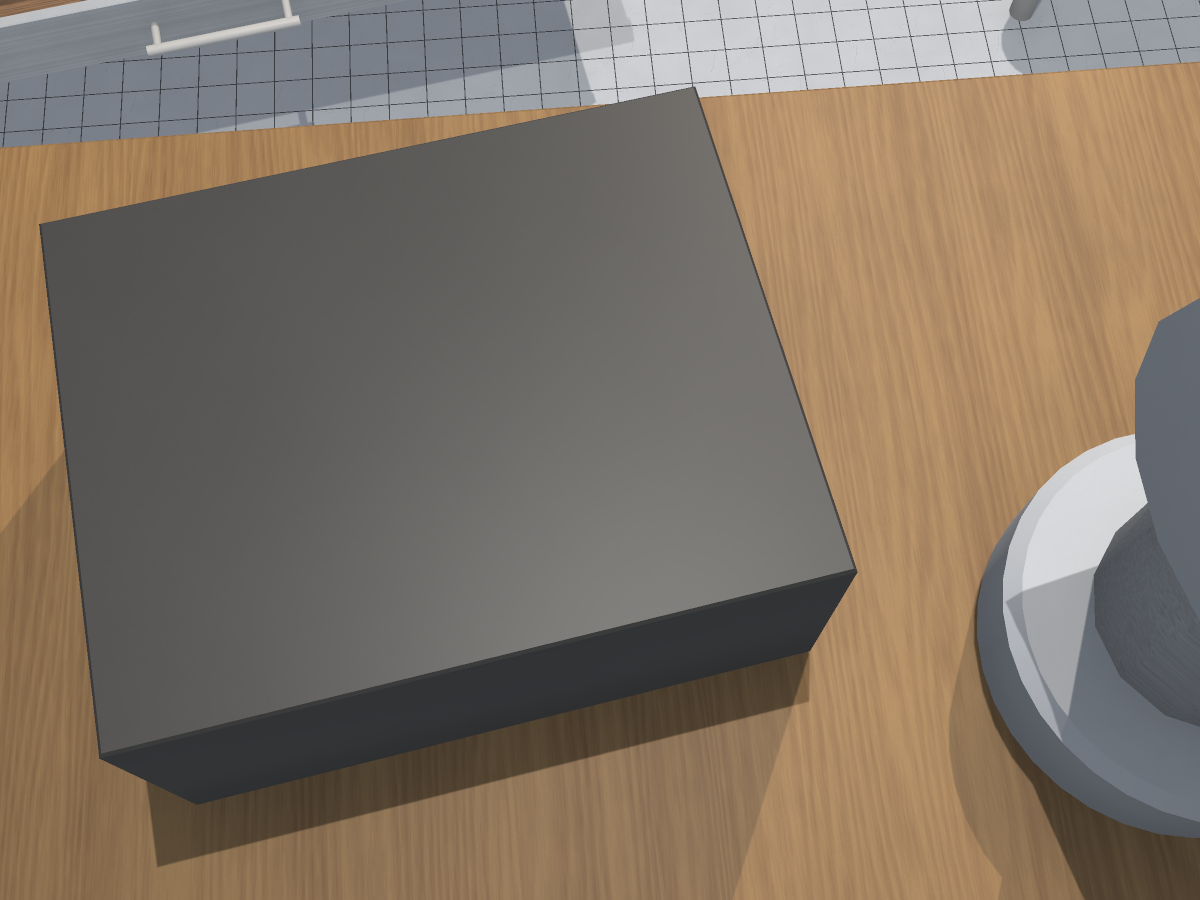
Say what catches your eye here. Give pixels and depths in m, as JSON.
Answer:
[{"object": "box", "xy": [428, 448], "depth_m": 0.326}]

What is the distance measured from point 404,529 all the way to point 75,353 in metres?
0.095

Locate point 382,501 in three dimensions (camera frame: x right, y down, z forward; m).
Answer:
(-0.051, 0.012, 0.321)

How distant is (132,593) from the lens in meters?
0.313

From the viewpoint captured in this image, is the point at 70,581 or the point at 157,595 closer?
the point at 157,595

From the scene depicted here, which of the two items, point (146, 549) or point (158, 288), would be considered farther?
point (158, 288)

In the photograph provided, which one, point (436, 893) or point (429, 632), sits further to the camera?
point (436, 893)

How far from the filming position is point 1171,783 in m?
0.341

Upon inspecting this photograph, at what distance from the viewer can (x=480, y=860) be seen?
0.367 meters

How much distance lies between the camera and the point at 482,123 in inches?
17.94

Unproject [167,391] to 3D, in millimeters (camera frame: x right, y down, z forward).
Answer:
(-105, -14, 332)

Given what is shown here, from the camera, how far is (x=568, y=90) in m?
1.580

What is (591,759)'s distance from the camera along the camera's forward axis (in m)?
0.377

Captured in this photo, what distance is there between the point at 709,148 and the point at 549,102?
126.0cm

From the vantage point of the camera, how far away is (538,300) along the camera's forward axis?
1.120 ft

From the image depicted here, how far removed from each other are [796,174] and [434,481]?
19.0cm

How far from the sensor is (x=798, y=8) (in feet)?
5.325

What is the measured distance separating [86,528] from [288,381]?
0.191 feet
